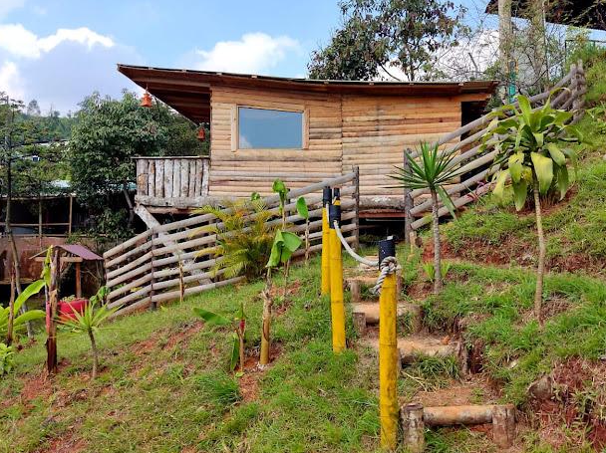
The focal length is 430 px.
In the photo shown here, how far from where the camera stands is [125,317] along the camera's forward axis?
8.49 m

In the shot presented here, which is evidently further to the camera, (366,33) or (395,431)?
(366,33)

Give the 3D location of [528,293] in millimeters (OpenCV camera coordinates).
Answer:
(1998, 591, 3736)

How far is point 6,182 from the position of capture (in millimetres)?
16261

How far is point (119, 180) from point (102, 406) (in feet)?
40.2

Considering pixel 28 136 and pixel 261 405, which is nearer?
pixel 261 405

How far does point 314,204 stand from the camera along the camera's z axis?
9019mm

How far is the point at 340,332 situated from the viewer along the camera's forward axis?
13.1ft

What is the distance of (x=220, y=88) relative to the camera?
10.4 metres

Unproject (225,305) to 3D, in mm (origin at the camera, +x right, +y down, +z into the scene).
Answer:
(-1135, 1160, 6277)

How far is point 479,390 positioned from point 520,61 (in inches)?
498

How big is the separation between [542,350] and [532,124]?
1776mm

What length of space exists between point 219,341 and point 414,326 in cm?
224

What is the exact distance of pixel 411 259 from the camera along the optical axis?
19.1ft

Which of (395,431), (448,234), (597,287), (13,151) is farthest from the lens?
(13,151)

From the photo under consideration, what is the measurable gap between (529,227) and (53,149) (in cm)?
1729

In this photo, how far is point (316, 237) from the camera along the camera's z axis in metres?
7.90

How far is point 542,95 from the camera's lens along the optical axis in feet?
25.3

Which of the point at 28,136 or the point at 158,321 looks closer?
the point at 158,321

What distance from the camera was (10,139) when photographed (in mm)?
15502

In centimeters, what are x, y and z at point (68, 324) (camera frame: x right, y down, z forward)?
(-267, 111, 488)

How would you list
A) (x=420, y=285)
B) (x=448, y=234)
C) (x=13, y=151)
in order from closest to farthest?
(x=420, y=285), (x=448, y=234), (x=13, y=151)

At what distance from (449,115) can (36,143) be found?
15.3 m
